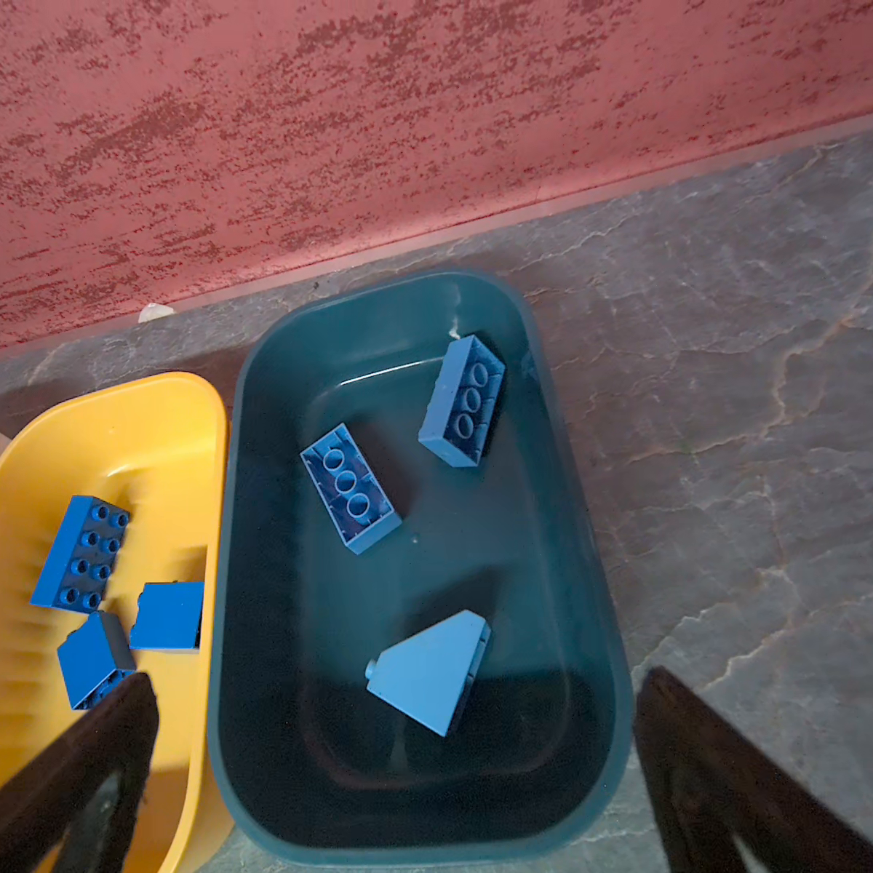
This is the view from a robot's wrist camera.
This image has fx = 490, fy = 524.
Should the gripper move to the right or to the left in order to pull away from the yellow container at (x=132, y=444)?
right

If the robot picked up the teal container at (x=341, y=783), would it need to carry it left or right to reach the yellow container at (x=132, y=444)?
left

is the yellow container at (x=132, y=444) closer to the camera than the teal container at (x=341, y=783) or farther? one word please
farther

